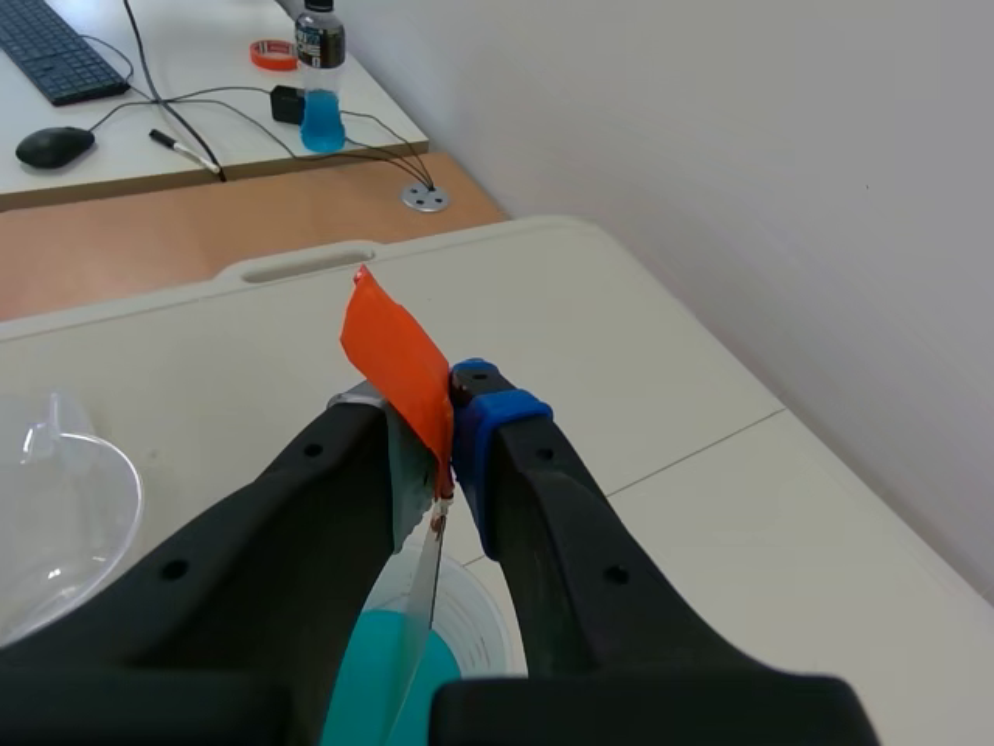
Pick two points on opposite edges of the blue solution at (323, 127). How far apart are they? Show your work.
Real span ≈ 8.8 cm
Opposite edges: (323, 90), (323, 151)
Span in the image = 151 − 90 = 61 px
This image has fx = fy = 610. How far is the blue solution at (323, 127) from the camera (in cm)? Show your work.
Depth = focal length × real span / span in the image = 610 × 8.8 / 61 = 88.0 cm
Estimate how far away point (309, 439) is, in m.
0.093
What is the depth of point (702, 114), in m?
0.607
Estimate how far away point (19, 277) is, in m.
0.679
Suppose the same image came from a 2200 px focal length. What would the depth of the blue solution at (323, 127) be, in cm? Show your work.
Depth = focal length × real span / span in the image = 2200 × 8.8 / 61 = 317.4 cm
